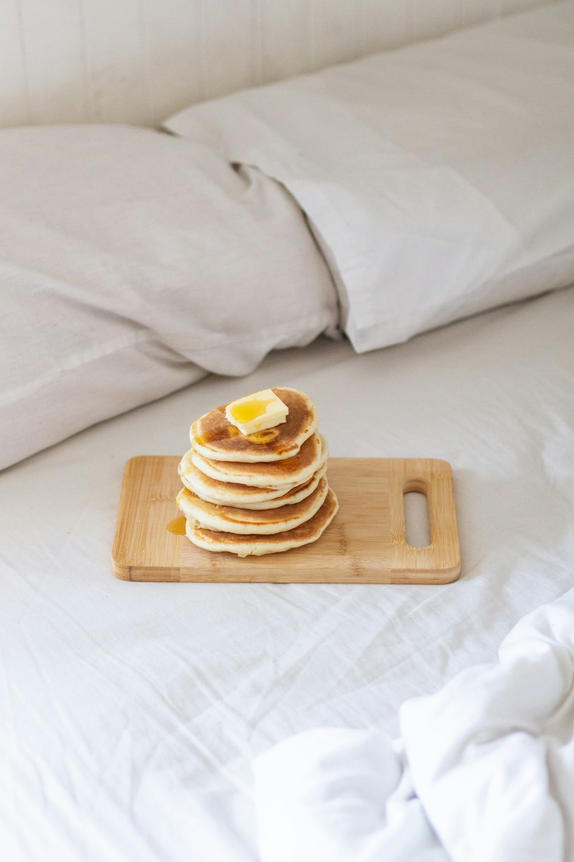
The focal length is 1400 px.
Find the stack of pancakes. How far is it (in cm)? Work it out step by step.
Location: (258, 483)
Edges: (187, 524), (326, 441)
Apparent size = sqrt((326 - 187)^2 + (524 - 441)^2) = 162 px
True size: about 12.3 cm
Depth = focal length * true size / apparent size = 1400 * 12.3 / 162 = 106.3 cm
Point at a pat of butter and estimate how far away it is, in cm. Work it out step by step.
Location: (256, 412)
Edges: (227, 416), (287, 407)
Apparent size = sqrt((287 - 227)^2 + (416 - 407)^2) = 61 px
True size: about 4.6 cm
Depth = focal length * true size / apparent size = 1400 * 4.6 / 61 = 105.6 cm
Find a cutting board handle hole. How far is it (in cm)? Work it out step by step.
Location: (415, 517)
Edges: (408, 484), (419, 546)
Apparent size = sqrt((419 - 408)^2 + (546 - 484)^2) = 63 px
True size: about 5.1 cm
Depth = focal length * true size / apparent size = 1400 * 5.1 / 63 = 113.3 cm
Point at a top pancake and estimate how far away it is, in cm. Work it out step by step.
Location: (260, 441)
Edges: (192, 446), (315, 420)
Apparent size = sqrt((315 - 192)^2 + (446 - 420)^2) = 126 px
True size: about 9.6 cm
Depth = focal length * true size / apparent size = 1400 * 9.6 / 126 = 106.7 cm
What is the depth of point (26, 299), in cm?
115.5
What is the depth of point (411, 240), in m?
1.291
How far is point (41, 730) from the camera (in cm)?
93.9
